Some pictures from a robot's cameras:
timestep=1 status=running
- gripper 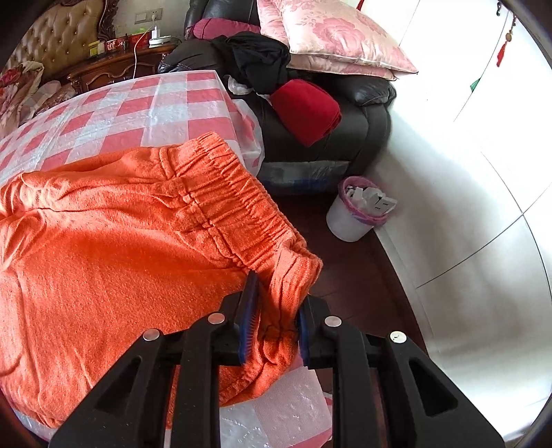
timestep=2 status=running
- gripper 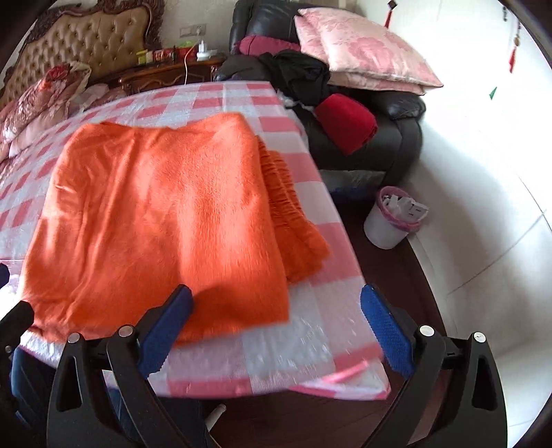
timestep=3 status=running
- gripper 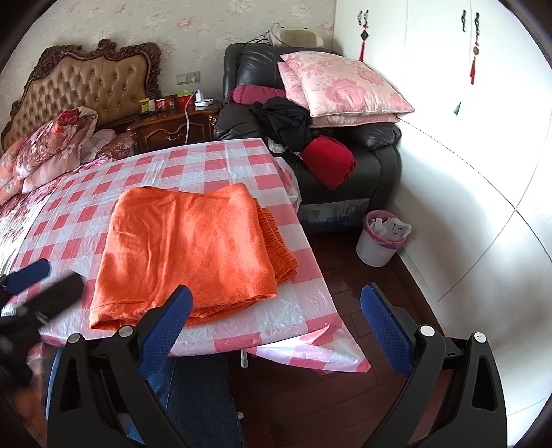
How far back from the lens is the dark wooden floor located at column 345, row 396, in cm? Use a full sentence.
The dark wooden floor located at column 345, row 396 has a depth from the camera of 58.4cm.
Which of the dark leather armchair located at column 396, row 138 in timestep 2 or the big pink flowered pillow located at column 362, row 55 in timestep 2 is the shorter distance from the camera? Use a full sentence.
Between the dark leather armchair located at column 396, row 138 in timestep 2 and the big pink flowered pillow located at column 362, row 55 in timestep 2, the one closer to the camera is the big pink flowered pillow.
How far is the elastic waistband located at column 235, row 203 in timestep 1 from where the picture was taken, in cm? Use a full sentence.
The scene depth at the elastic waistband located at column 235, row 203 in timestep 1 is 13.1cm.
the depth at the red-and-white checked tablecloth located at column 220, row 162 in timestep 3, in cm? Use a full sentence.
Seen from the camera, the red-and-white checked tablecloth located at column 220, row 162 in timestep 3 lies at a depth of 49.0cm.
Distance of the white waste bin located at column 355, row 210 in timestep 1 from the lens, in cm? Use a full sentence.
In camera coordinates, the white waste bin located at column 355, row 210 in timestep 1 has a depth of 75.1cm.
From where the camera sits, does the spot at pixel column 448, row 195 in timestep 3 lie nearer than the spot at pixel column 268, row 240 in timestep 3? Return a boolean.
False
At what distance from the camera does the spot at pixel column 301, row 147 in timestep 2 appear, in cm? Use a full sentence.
The picture puts the spot at pixel column 301, row 147 in timestep 2 at a depth of 24.9cm.
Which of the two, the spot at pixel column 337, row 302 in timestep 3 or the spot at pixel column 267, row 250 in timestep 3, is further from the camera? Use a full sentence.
Of the spot at pixel column 337, row 302 in timestep 3 and the spot at pixel column 267, row 250 in timestep 3, the one with the larger depth is the spot at pixel column 337, row 302 in timestep 3.
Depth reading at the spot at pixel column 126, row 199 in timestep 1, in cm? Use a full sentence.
From where the picture was taken, the spot at pixel column 126, row 199 in timestep 1 is about 12.1cm away.
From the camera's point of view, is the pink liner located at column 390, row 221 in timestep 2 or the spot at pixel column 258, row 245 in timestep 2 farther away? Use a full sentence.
Between the spot at pixel column 258, row 245 in timestep 2 and the pink liner located at column 390, row 221 in timestep 2, the more distant from the lens is the pink liner located at column 390, row 221 in timestep 2.
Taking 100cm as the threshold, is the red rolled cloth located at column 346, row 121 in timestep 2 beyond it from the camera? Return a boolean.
False
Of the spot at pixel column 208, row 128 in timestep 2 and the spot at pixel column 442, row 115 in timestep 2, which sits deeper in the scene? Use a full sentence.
Between the spot at pixel column 208, row 128 in timestep 2 and the spot at pixel column 442, row 115 in timestep 2, the greater distance from the camera belongs to the spot at pixel column 442, row 115 in timestep 2.
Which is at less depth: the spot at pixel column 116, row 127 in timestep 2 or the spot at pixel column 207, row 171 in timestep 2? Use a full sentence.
In the comparison between the spot at pixel column 116, row 127 in timestep 2 and the spot at pixel column 207, row 171 in timestep 2, the closer to the camera is the spot at pixel column 207, row 171 in timestep 2.
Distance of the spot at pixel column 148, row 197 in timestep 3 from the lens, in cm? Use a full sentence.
The estimated depth of the spot at pixel column 148, row 197 in timestep 3 from the camera is 32.0cm.
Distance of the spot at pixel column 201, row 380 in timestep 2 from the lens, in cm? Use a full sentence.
The depth of the spot at pixel column 201, row 380 in timestep 2 is 10.1cm.
